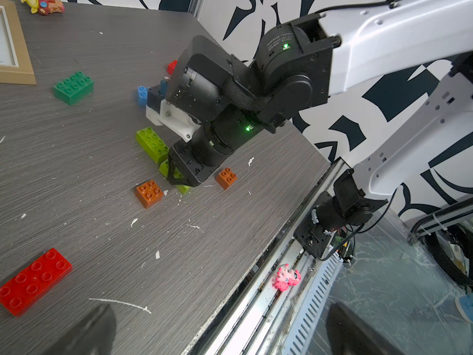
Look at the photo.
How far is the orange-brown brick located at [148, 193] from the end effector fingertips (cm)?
28.8 cm
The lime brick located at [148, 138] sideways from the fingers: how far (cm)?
left 12.7 cm
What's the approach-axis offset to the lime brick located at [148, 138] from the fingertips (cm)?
34.7 cm
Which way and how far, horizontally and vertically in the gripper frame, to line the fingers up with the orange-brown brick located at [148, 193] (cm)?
left 11.0 cm, then down 7.5 cm
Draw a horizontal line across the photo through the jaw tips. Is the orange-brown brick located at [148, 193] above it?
yes
